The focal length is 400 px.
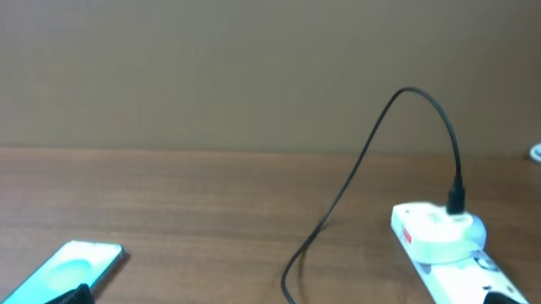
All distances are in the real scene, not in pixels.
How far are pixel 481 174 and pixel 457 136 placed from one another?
0.253 feet

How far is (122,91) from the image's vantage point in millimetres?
646

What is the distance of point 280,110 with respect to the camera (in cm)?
62.4

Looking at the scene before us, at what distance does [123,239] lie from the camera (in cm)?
44.3

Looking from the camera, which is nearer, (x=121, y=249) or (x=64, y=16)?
(x=121, y=249)

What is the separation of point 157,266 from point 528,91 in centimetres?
55.1

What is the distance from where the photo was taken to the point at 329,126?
2.046ft

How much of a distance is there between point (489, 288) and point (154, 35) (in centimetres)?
53.5

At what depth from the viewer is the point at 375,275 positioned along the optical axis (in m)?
0.37

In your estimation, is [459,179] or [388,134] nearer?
[459,179]

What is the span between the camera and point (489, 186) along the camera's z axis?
52.1cm

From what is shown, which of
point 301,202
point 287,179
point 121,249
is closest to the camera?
point 121,249

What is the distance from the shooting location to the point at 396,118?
1.985 ft

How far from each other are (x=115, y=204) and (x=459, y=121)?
1.649 ft

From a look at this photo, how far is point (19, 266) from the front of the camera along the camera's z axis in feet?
1.34

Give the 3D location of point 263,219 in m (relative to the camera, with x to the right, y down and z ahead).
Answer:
(-0.008, 0.080, 0.468)

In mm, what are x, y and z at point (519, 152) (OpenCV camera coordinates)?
(386, 0, 599)
